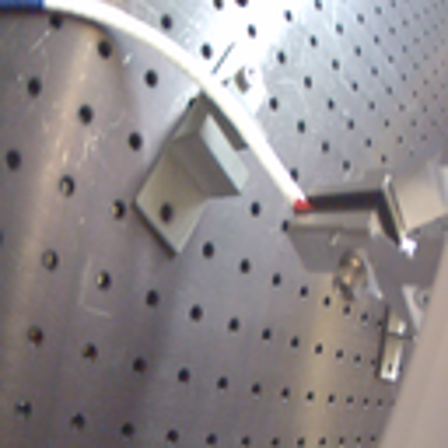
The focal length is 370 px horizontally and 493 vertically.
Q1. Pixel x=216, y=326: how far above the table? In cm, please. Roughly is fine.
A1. 0 centimeters

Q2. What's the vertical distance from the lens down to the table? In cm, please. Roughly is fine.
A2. 15 centimeters

